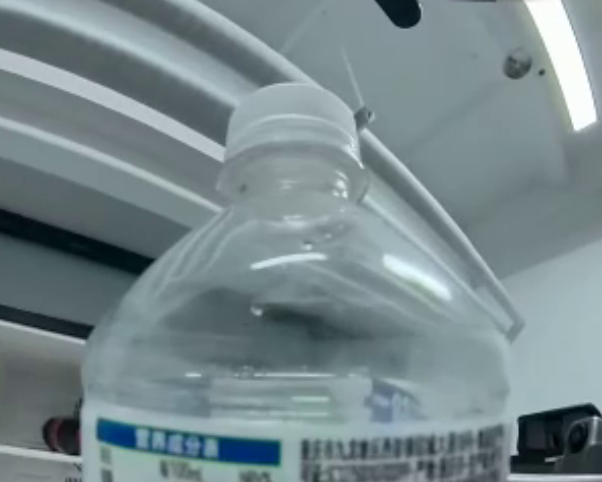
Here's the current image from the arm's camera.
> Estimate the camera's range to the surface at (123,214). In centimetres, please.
96.4 cm
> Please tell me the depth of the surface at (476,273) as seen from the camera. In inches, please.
67.4 in
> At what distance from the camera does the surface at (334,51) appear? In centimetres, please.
197.3 cm
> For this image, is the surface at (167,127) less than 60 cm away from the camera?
No
